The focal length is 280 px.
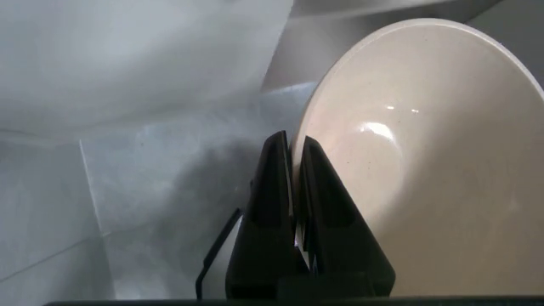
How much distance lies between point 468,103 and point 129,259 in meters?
0.745

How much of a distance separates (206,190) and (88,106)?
366 mm

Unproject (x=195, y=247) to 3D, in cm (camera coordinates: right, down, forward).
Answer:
(-19.2, 23.2, 70.0)

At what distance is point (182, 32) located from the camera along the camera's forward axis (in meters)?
0.269

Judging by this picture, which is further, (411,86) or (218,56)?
(218,56)

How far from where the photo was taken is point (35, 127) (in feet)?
1.404

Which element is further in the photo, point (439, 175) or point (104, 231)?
point (104, 231)

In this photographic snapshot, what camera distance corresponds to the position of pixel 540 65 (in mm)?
417

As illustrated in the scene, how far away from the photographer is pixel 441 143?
0.560ft

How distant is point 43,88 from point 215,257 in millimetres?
354

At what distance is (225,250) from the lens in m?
0.496

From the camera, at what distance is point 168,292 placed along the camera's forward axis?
2.245 ft

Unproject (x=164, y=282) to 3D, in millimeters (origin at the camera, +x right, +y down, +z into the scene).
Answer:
(-266, 315, 684)

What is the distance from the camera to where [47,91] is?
1.034 feet

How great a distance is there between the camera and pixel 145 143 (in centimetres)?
69.2

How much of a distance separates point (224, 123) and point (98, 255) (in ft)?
1.411

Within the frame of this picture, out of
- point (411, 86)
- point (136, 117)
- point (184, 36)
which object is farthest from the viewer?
point (136, 117)
